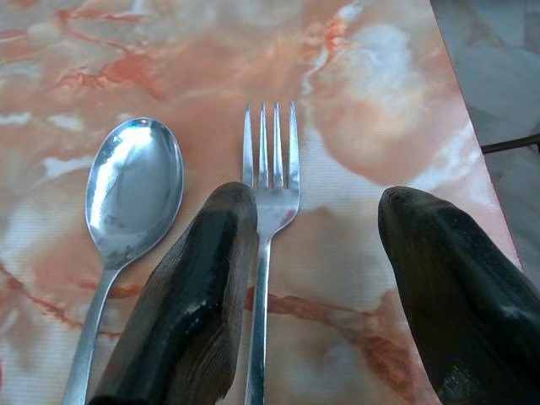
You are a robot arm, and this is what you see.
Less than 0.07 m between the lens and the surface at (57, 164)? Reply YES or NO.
NO
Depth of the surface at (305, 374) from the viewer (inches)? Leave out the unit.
4.2
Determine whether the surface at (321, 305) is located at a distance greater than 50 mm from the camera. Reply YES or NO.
YES
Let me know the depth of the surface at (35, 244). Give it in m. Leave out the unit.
0.144
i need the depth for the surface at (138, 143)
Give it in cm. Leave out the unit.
13.3
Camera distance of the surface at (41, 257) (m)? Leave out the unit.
0.141
